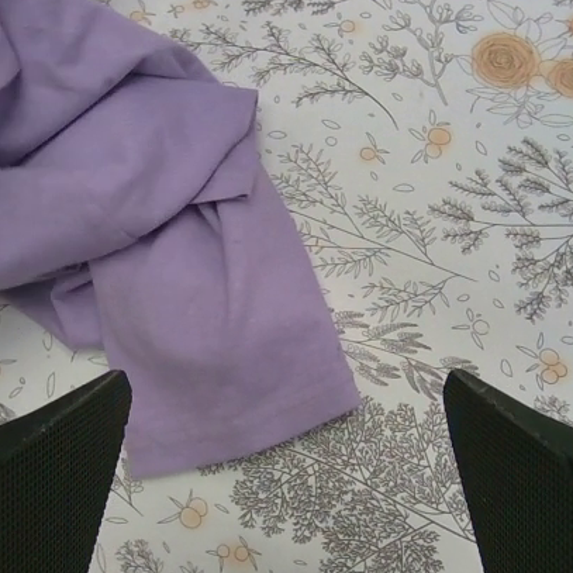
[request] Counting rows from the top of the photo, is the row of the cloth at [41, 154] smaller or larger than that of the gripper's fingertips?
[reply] smaller
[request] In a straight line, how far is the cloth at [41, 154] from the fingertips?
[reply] 199 millimetres
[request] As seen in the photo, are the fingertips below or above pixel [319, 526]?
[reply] above
